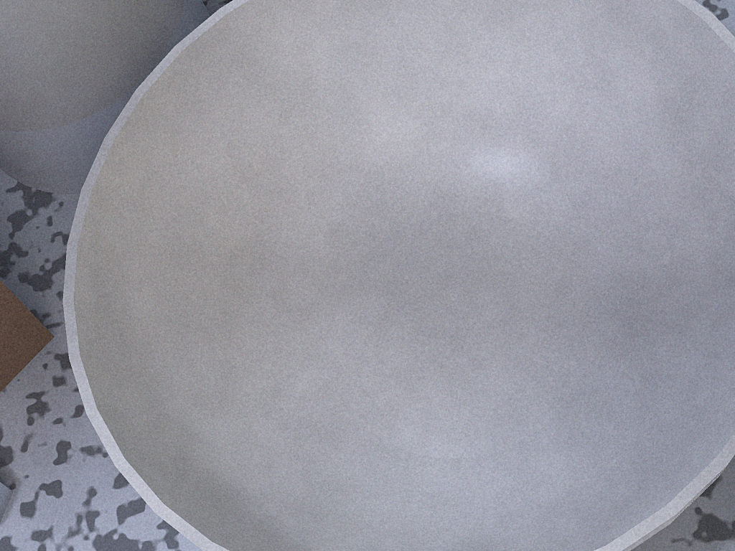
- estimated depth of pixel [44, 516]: 45.5 cm
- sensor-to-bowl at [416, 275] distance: 46.0 cm
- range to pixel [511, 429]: 43.3 cm
